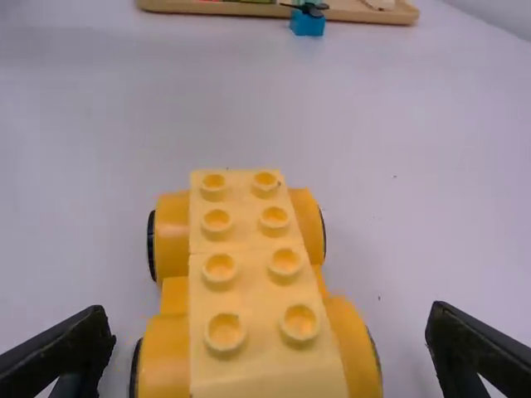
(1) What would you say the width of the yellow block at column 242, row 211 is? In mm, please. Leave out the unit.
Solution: 30
